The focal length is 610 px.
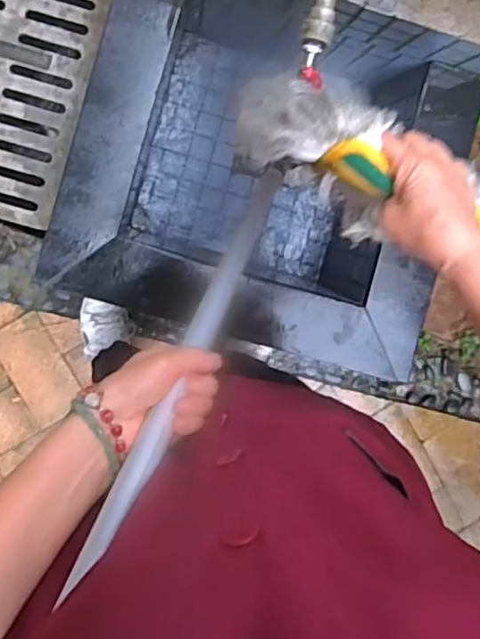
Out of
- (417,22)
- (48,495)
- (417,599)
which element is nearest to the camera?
(417,599)

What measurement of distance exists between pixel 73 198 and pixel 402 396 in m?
0.874

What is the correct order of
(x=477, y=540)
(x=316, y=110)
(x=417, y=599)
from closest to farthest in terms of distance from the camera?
1. (x=417, y=599)
2. (x=316, y=110)
3. (x=477, y=540)

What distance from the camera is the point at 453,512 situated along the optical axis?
1476 millimetres

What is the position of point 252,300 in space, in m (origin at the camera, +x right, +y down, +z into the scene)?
(0.020, -0.036, 1.028)

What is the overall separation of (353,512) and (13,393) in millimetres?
1098

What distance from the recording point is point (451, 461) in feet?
4.849

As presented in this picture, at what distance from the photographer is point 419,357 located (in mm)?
1428

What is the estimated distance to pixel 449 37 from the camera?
2.797 ft

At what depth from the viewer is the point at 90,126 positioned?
3.020ft

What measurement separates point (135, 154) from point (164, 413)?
601 millimetres

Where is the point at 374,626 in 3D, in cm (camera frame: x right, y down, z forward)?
(5.2, 11.6, 26.1)

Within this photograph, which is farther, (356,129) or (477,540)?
(477,540)

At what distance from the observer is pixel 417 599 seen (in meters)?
0.285

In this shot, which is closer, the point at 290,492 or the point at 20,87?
the point at 290,492

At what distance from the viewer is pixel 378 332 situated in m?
1.046

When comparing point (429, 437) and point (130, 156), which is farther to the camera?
point (429, 437)

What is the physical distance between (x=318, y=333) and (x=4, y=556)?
27.21 inches

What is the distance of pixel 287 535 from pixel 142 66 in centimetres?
80.9

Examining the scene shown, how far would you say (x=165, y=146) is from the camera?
1.224 meters

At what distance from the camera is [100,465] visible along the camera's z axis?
1.466 ft

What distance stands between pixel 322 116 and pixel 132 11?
559mm

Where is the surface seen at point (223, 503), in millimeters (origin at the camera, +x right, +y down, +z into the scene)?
(-9, 92, 336)
